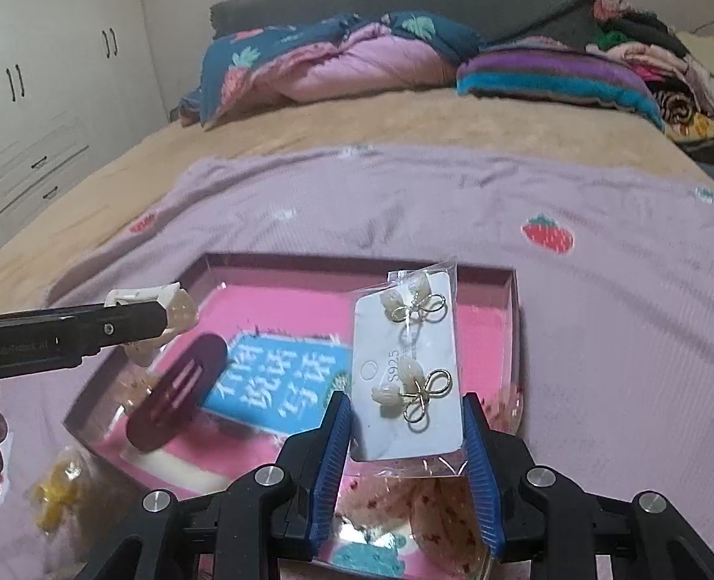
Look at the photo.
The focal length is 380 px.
Which lies at a shorter distance from the camera: pixel (281, 510) or the blue printed card at (283, 389)?

Pixel (281, 510) is closer to the camera.

how far between the dark maroon oval snap clip at (175, 392) and the blue printed card at (283, 389)
Answer in cm. No need to be exact.

About 8 cm apart.

How far is pixel (648, 384) away from the lilac strawberry-print blanket at (657, 336)? Answer in cm. No need to be exact.

Best guess: 5 cm.

